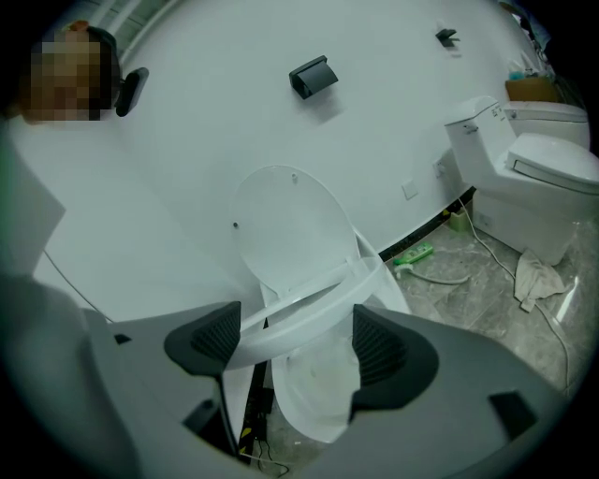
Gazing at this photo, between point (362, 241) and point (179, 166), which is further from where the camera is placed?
point (179, 166)

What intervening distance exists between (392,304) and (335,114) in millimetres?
752

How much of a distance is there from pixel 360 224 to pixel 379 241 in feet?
0.601

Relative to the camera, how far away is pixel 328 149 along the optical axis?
591 mm

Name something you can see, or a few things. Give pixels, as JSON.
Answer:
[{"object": "seat", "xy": [310, 311]}]

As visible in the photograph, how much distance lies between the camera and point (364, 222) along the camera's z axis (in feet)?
2.435

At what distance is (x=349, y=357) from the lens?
39.4 cm

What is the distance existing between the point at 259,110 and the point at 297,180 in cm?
48.0

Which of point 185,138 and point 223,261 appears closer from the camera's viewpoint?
point 185,138

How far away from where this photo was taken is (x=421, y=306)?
0.492 meters

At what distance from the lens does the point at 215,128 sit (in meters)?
0.545

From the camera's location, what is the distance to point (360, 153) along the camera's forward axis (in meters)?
0.590

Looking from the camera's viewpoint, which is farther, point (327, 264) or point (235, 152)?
point (235, 152)

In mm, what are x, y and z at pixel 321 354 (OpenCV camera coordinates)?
(75, 392, 389)

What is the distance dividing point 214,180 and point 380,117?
90.1 cm

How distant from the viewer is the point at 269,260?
18.58 inches

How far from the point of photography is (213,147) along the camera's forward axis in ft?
1.930

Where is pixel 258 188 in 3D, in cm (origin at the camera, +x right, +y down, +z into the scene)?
(-12.3, -14.8, 41.1)
